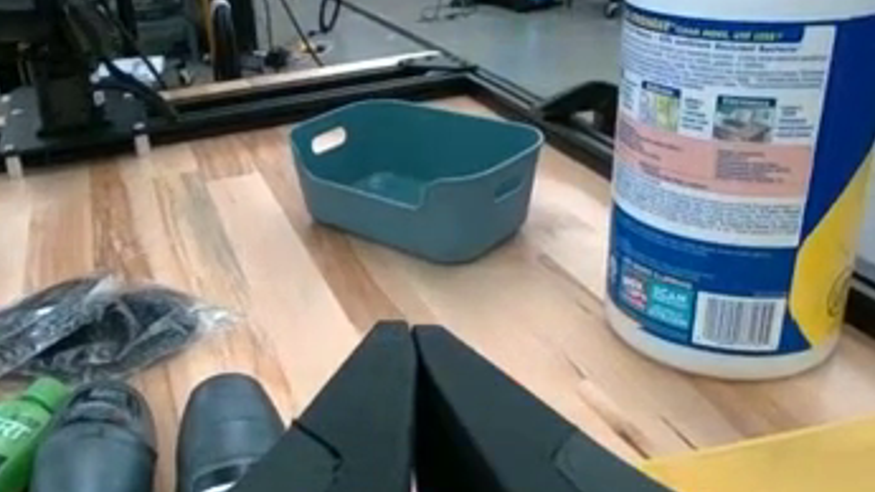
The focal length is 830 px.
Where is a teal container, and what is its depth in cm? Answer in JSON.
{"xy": [447, 201], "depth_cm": 46.7}
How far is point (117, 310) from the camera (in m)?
0.43
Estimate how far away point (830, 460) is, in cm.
24.2
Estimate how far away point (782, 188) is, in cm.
32.7
